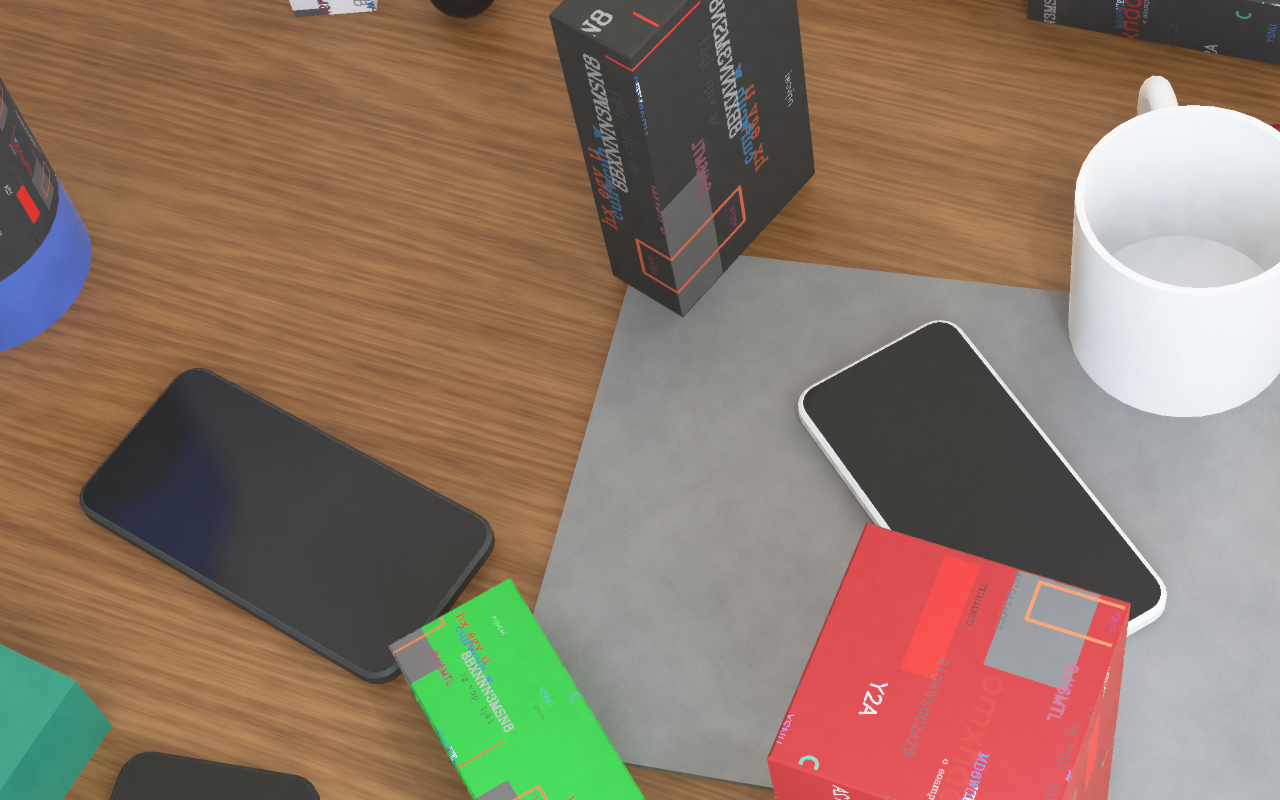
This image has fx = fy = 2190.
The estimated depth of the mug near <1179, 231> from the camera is 0.868 m.
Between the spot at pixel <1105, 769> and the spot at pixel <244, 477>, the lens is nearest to the spot at pixel <1105, 769>.
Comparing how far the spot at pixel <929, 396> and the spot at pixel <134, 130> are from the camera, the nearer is the spot at pixel <929, 396>.
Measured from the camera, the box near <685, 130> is 0.810 m away.
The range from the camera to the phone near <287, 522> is 0.852 m.
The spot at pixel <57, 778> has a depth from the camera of 0.803 m.
